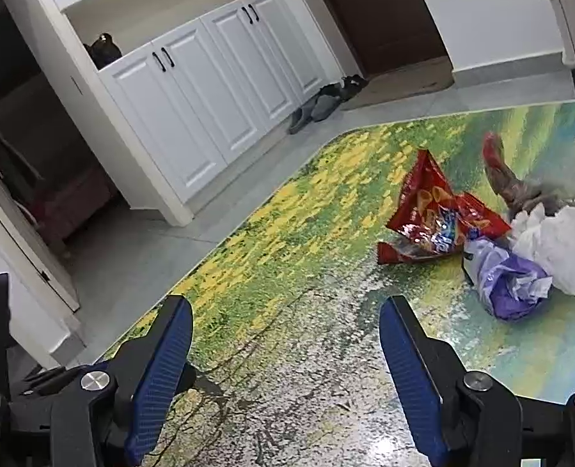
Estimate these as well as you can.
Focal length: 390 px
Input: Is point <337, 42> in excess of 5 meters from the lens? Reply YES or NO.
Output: NO
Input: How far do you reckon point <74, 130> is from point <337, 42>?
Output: 2.48 meters
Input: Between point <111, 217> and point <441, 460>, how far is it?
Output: 3.58 meters
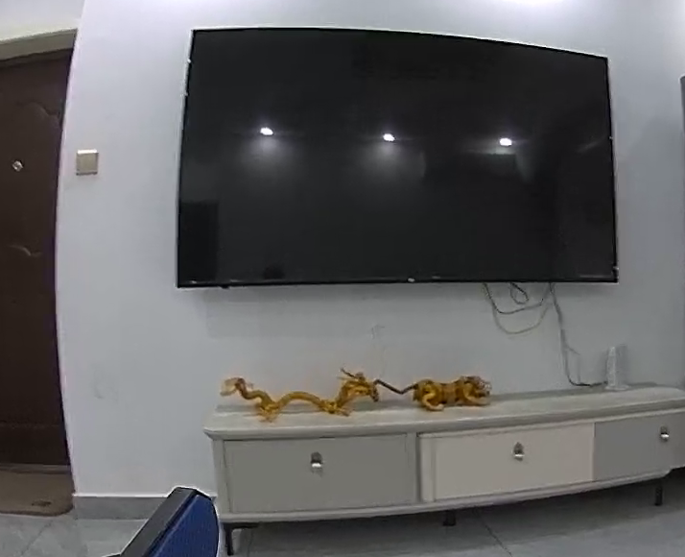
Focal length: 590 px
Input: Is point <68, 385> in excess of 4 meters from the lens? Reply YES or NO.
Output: NO
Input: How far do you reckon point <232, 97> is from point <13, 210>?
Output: 1.43 meters
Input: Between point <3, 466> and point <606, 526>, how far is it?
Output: 2.69 meters
